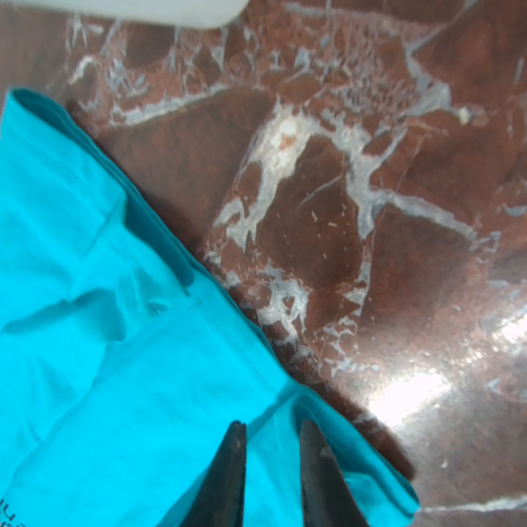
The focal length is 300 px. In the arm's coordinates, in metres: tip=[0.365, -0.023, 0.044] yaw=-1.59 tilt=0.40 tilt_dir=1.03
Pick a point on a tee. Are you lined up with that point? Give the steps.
Tee: at (87, 319)
Going straight down, the gripper lands at: (295, 370)
Error right in the picture: about -0.100 m
Error up in the picture: about 0.012 m
Picture right, in the arm's axes = (cos(yaw), sin(yaw)) = (cos(-1.59), sin(-1.59)) = (-0.019, -1.000)
Picture up, in the arm's axes = (-sin(yaw), cos(yaw)) = (1.000, -0.019)
Move = error right * picture right + error up * picture up = -0.100 * (-0.019, -1.000) + 0.012 * (1.000, -0.019) = (0.014, 0.100) m
New position = tip + move = (0.365, -0.023) + (0.014, 0.100) = (0.379, 0.077) m
Length of the move = sqrt(0.014^2 + 0.100^2) = 0.101 m
Lined up (within 0.02 m)? 0.101 >= 0.02, so no
